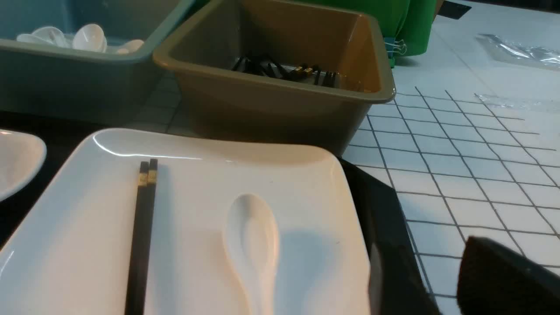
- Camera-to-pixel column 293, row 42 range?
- 58.6 cm
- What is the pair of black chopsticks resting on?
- A white tray
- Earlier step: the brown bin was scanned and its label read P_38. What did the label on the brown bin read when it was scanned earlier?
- P_38
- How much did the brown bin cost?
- The photo can't show that.
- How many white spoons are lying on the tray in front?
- One
